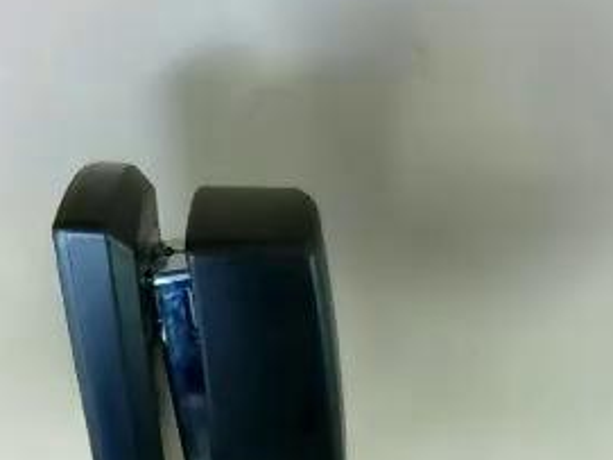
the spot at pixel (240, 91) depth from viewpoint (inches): 6
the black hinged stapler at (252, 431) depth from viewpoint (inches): 4
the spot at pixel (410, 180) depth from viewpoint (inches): 7
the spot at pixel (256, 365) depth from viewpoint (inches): 4
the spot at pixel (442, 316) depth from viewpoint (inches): 7
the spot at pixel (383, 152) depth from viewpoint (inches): 6
